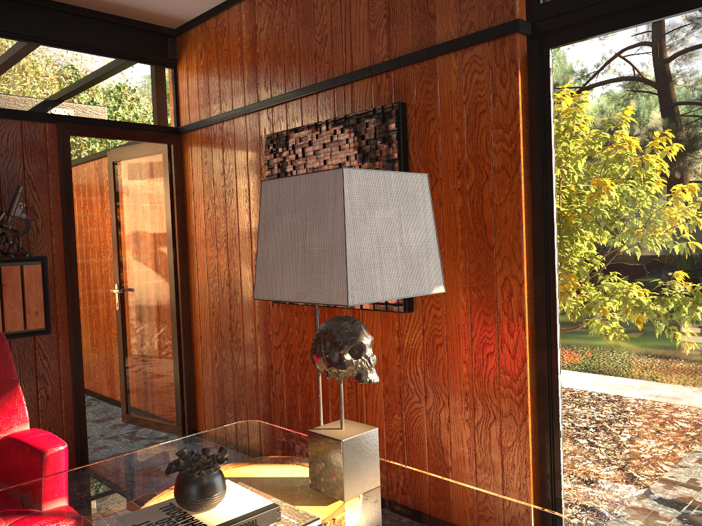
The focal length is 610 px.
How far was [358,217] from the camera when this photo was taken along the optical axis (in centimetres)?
123

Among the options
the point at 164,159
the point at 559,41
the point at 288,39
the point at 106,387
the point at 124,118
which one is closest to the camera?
the point at 559,41

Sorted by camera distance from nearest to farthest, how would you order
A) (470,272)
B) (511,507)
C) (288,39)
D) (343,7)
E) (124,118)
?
1. (511,507)
2. (470,272)
3. (343,7)
4. (288,39)
5. (124,118)

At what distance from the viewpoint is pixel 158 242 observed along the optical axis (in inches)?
156

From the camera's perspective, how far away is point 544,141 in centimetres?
218

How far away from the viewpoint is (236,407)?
356 cm

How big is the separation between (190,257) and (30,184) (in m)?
1.00

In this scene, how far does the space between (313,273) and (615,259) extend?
48.4 inches

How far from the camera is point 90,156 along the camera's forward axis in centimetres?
482

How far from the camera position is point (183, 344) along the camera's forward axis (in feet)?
12.6

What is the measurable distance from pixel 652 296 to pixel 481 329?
2.02ft

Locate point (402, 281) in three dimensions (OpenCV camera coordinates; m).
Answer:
(0.11, 0.04, 1.31)

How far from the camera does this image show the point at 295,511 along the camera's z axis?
124 cm

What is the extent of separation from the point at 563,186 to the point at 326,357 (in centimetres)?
121

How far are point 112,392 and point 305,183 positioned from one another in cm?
413

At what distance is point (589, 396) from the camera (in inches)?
83.4

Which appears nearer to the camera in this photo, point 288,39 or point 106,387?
point 288,39

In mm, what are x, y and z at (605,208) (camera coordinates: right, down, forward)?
(856, -183, 2043)

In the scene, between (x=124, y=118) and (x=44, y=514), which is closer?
(x=44, y=514)

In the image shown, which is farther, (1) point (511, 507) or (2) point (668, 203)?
(2) point (668, 203)

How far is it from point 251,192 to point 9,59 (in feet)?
4.66

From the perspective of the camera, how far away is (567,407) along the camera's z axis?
218 centimetres

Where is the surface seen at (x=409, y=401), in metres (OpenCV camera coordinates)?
(0.25, 0.59, 2.60)
